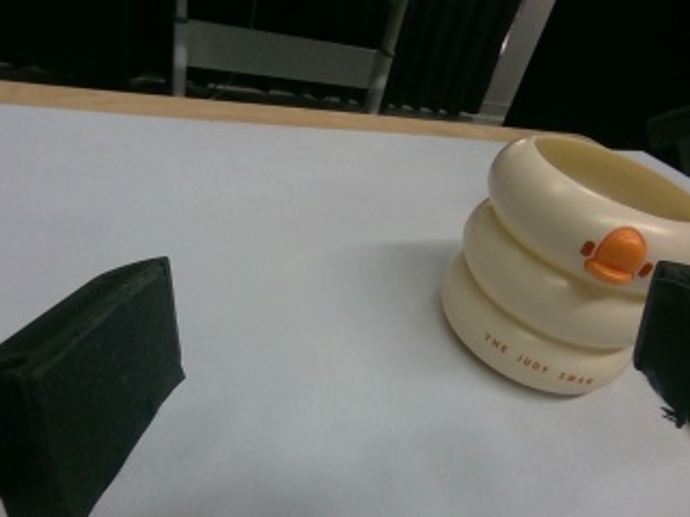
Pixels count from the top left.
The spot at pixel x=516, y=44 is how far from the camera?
~268.7 cm.

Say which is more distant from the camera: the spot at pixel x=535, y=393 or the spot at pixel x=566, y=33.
The spot at pixel x=566, y=33.

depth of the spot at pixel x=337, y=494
~16.4 cm.

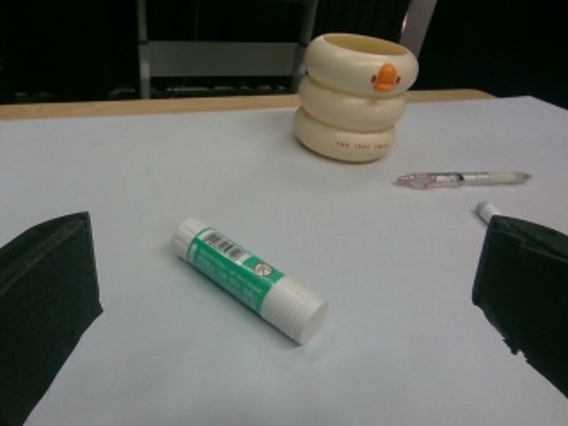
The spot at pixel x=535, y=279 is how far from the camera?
~7.8 cm.

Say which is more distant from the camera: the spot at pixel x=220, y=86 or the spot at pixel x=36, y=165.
The spot at pixel x=220, y=86.

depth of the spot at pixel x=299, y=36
~196.7 cm.

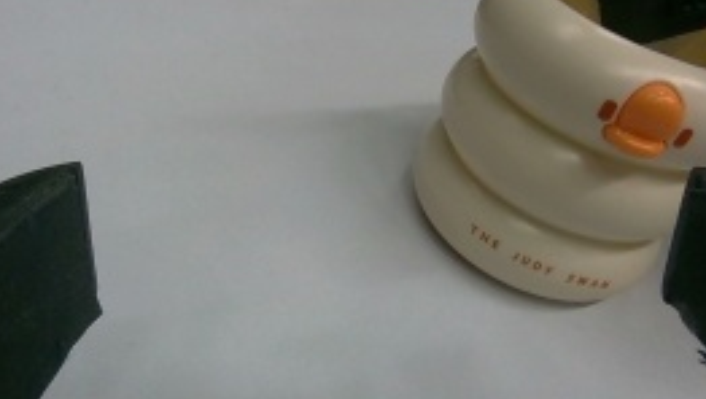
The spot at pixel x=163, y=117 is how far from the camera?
~24.4 cm.

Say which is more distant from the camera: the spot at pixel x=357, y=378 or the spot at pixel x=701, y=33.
The spot at pixel x=701, y=33.

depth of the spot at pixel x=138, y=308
~17.5 cm.

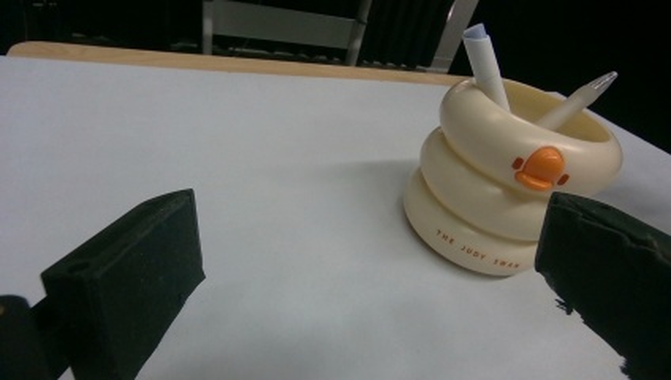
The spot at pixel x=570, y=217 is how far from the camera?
~7.4 cm.

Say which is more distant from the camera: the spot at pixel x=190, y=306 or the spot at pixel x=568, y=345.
The spot at pixel x=568, y=345.

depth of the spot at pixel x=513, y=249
~20.0 cm.

